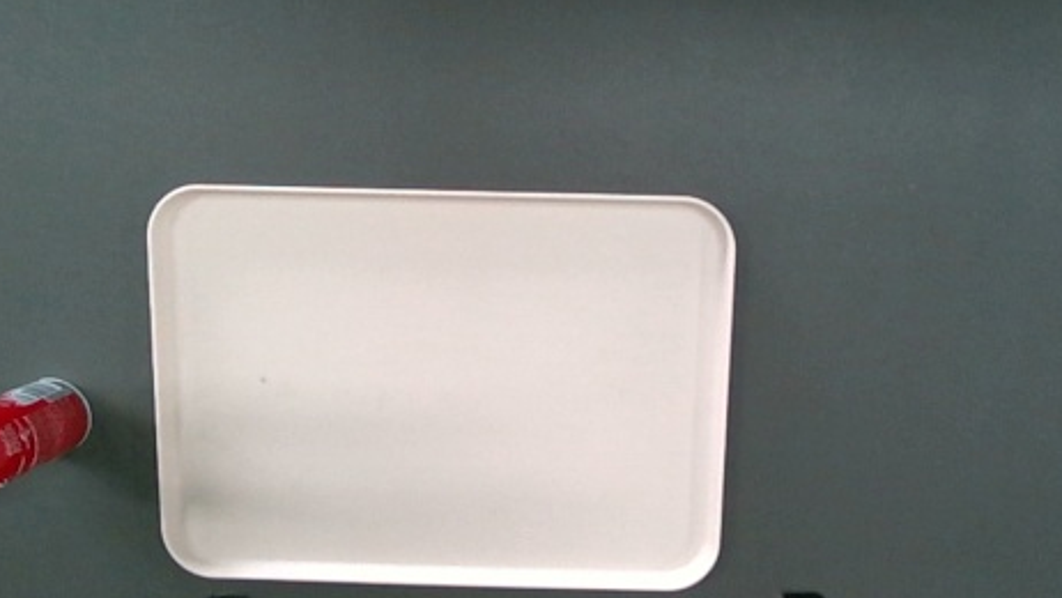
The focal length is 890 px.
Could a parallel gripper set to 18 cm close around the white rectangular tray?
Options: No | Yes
No

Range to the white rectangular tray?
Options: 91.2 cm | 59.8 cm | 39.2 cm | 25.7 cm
59.8 cm

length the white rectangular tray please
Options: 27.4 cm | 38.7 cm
38.7 cm

